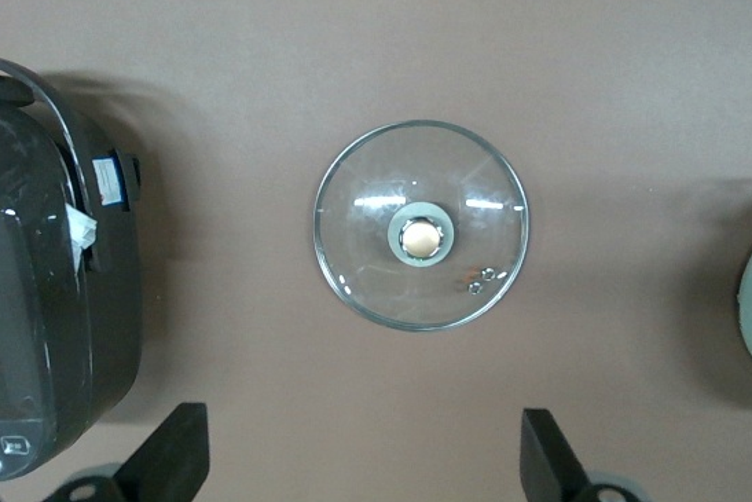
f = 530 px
how far till the fingertips are even with the large black rice cooker at pixel 25,314
(Unit: millimetres) Roughly is fine. Don't use digits. -> Two hundred sixty-six millimetres.
how far left-right is the large black rice cooker at pixel 25,314 relative to the hand
(Unit: millimetres) Roughly is fine. Don't use digits. -> Left by two hundred ninety-six millimetres.
